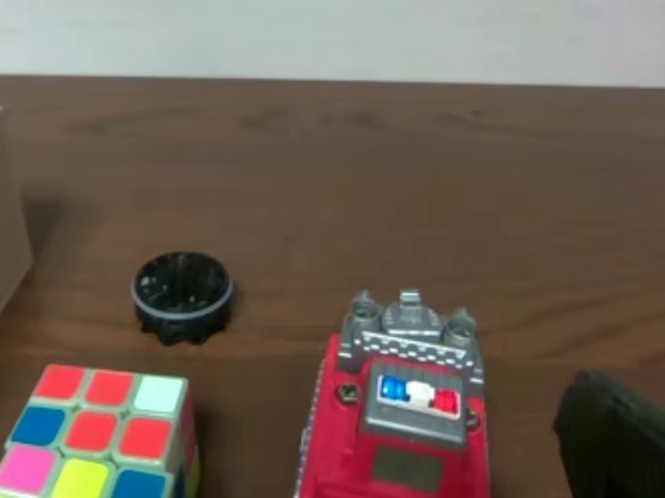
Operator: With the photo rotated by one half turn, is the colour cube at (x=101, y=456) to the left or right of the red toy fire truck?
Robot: right
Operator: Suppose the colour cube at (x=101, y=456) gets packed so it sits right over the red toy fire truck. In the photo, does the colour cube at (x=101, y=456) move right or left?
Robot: right
